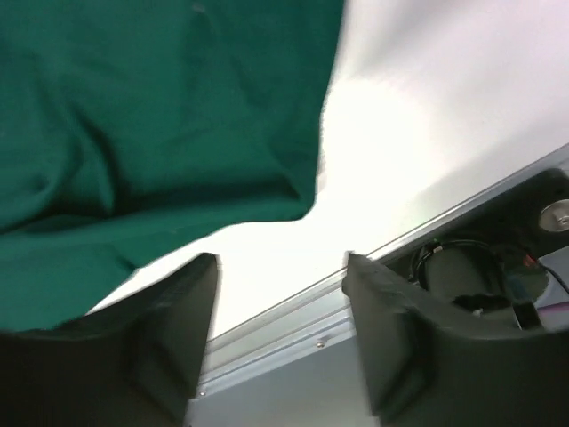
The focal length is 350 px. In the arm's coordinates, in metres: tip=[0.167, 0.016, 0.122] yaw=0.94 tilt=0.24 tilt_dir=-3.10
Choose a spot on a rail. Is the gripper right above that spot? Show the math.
Rail: at (293, 342)
Going straight down, the gripper lands at: (303, 133)
Error right in the picture ≈ 0.001 m
Error up in the picture ≈ -0.269 m
Picture right, in the arm's axes = (cos(yaw), sin(yaw)) = (cos(0.94), sin(0.94)) = (0.590, 0.808)
Picture up, in the arm's axes = (-sin(yaw), cos(yaw)) = (-0.808, 0.590)
Move = error right * picture right + error up * picture up = 0.001 * (0.590, 0.808) + (-0.269) * (-0.808, 0.590) = (0.218, -0.158) m
Target = tip + move = (0.167, 0.016) + (0.218, -0.158) = (0.385, -0.142) m
Distance to move = sqrt(0.218^2 + (-0.158)^2) = 0.269 m
Lined up (within 0.02 m)? 0.269 >= 0.02, so no
